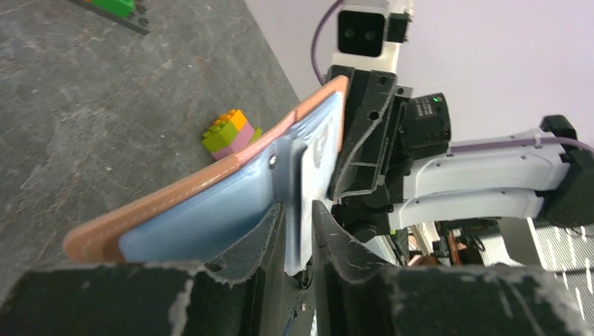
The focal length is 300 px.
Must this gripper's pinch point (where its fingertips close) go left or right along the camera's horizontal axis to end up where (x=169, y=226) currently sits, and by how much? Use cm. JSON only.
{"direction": "left", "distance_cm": 4.8}

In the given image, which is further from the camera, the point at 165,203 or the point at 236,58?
the point at 236,58

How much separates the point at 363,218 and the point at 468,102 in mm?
395

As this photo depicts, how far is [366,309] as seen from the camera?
0.037 metres

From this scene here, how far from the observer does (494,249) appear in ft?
11.988

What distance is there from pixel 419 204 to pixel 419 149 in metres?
0.105

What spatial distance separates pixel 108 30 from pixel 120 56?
0.090ft

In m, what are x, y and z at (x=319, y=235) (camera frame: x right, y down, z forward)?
(0.005, 0.021, 0.097)

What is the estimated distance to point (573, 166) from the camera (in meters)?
0.334

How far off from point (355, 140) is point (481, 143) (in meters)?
0.237

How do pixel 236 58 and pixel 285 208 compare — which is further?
pixel 236 58

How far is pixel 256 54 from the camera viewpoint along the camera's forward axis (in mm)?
568

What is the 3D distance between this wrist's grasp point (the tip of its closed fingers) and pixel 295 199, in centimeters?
0.7

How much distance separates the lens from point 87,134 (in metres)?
0.250

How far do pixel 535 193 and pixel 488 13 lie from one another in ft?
1.176

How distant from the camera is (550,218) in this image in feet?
1.271

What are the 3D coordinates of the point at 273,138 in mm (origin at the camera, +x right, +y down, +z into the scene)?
(-13, -13, 133)

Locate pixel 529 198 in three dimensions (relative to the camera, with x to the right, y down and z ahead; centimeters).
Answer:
(29.1, 3.8, 38.2)

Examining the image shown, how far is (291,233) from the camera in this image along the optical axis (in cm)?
15.1

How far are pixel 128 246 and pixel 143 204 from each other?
15mm

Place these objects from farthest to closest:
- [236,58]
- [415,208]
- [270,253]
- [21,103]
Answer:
[236,58], [415,208], [21,103], [270,253]

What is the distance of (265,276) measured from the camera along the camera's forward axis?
0.248 ft

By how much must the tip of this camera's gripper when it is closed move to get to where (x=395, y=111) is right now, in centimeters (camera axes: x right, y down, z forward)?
(8.5, -7.0, 12.0)

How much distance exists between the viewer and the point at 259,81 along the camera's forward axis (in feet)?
1.781

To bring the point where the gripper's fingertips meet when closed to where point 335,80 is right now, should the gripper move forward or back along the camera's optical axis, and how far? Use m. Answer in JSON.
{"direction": "forward", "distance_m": 0.030}

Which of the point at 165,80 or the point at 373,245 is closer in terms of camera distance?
the point at 165,80

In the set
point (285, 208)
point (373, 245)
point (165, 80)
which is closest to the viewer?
point (285, 208)
